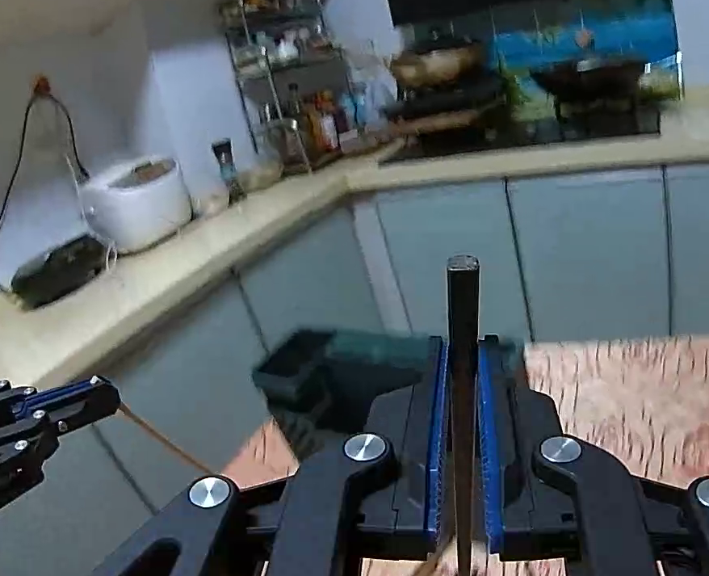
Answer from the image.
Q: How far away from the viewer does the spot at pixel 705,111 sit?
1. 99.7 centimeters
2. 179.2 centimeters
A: 1
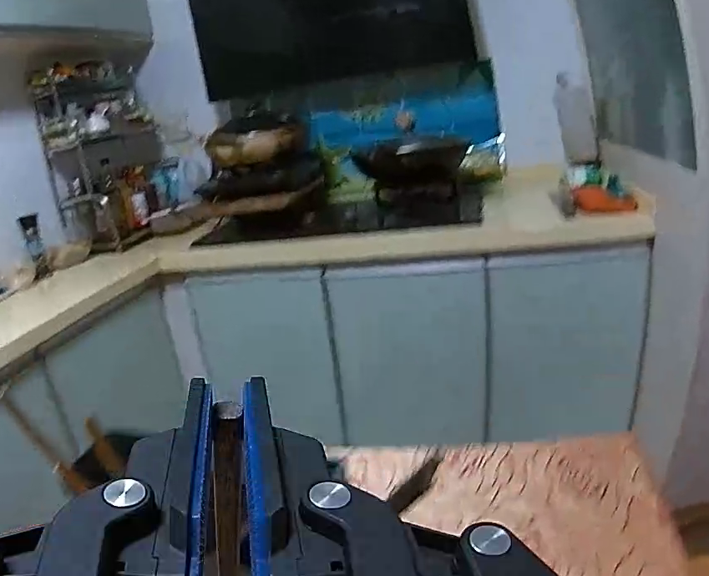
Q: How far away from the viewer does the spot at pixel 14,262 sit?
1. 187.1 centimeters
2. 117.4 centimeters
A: 2
